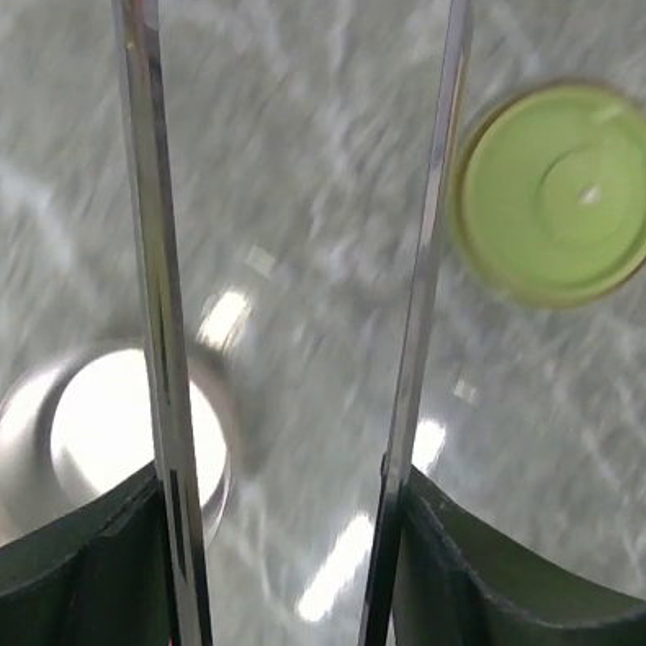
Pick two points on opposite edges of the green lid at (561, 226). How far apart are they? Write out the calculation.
True size ≈ 10.9 cm
Edges: (561, 85), (561, 305)
Apparent size = 305 - 85 = 220 px
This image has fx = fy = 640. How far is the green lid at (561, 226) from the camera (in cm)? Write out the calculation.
Distance = focal length · true size / apparent size = 640 · 10.9 / 220 = 31.7 cm
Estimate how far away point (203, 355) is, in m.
0.354
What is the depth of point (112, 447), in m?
0.362
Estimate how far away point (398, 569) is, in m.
0.122
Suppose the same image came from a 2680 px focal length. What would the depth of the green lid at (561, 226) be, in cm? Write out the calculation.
Distance = focal length · true size / apparent size = 2680 · 10.9 / 220 = 132.8 cm
